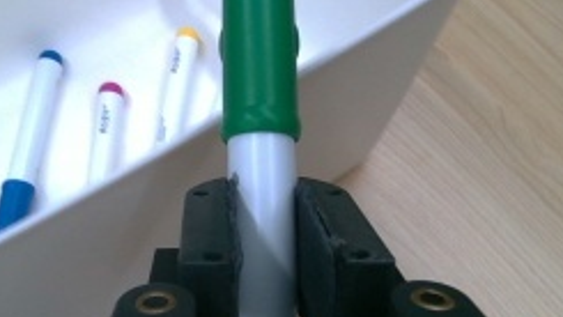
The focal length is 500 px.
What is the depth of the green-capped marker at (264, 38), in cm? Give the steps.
Actual span ≈ 1.6 cm
Edges: (221, 40), (297, 38)
Span in the image = √((297 - 221)² + (40 - 38)²) = 76 px
Depth = focal length × actual span / span in the image = 500 × 1.6 / 76 = 10.5 cm
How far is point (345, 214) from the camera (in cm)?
8.6
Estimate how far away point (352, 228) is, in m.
0.08
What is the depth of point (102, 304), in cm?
22.0
